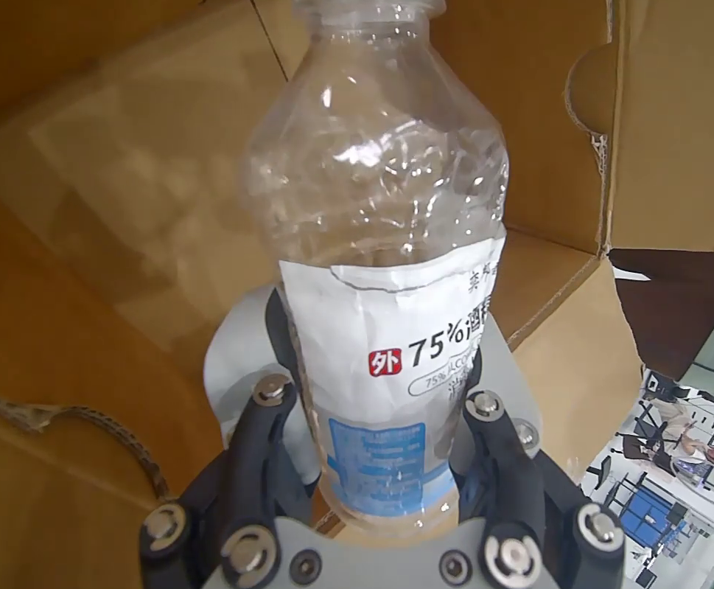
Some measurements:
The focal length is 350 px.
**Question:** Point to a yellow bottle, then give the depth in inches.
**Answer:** no yellow bottle in this image

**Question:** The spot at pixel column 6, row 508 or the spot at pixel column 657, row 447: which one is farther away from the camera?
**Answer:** the spot at pixel column 657, row 447

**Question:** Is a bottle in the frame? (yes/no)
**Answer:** yes

